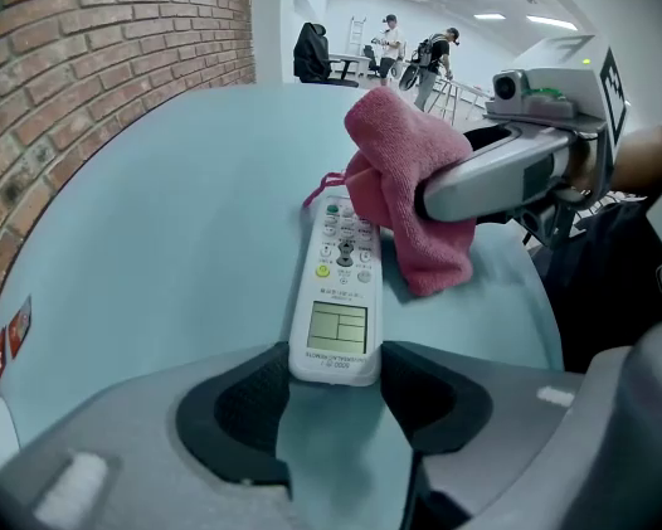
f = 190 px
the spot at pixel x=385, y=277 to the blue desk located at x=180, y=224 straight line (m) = 0.18
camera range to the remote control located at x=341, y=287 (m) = 0.12
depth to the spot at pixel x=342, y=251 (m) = 0.12
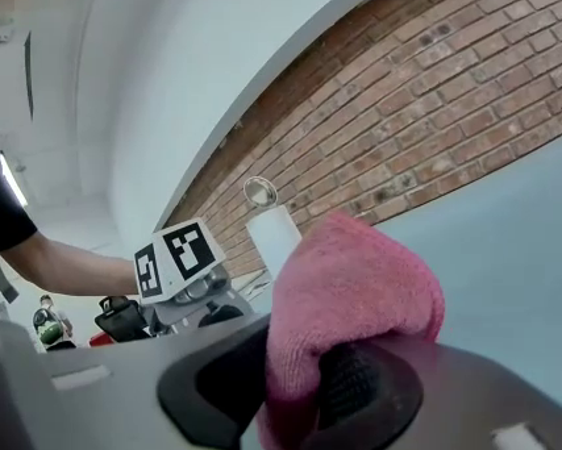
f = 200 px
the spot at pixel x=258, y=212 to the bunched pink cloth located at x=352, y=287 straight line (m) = 0.91
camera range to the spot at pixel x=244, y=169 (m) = 0.95
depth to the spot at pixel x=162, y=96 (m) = 1.03
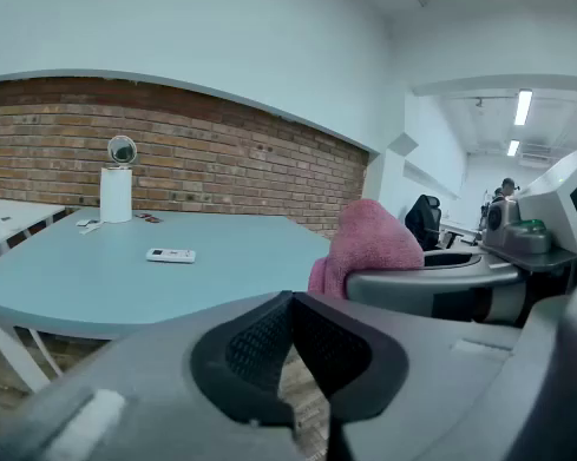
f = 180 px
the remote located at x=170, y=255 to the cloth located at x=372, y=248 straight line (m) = 0.49
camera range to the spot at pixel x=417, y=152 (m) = 1.79
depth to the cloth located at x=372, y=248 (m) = 0.11
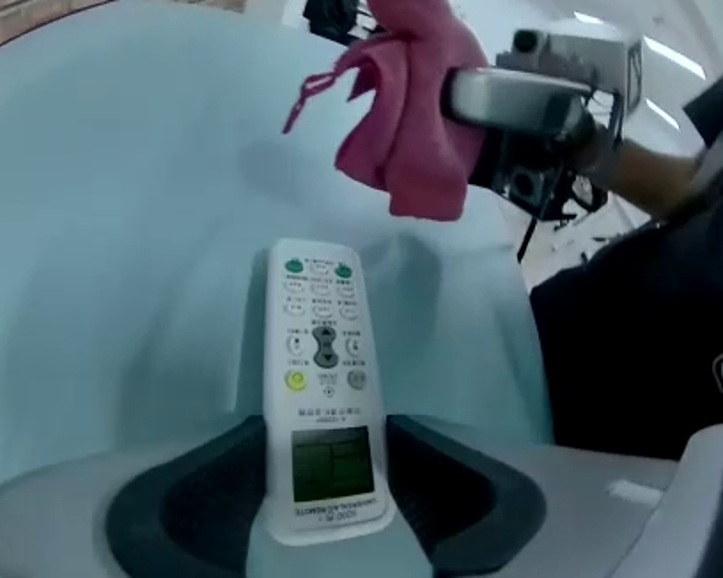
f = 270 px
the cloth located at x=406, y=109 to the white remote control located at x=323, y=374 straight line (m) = 0.11
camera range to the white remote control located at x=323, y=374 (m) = 0.10
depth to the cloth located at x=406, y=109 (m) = 0.10
